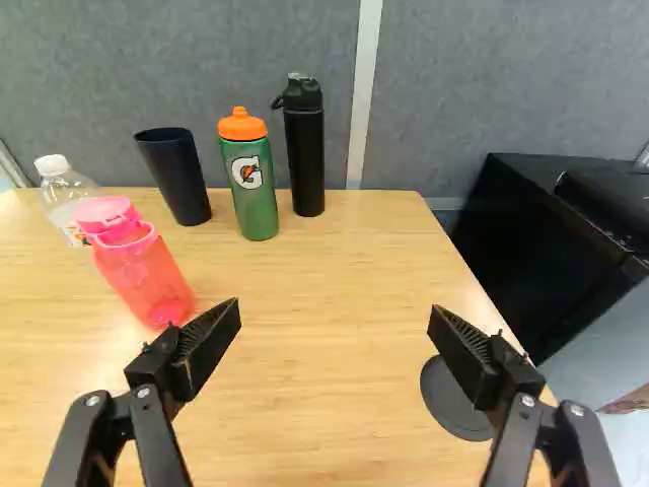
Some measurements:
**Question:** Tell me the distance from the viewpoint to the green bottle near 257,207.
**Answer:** 42 cm.

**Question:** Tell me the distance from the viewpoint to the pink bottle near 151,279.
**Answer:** 26 cm.

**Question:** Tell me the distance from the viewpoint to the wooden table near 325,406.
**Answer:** 26 cm.

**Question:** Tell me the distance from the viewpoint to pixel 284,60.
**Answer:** 49 cm.

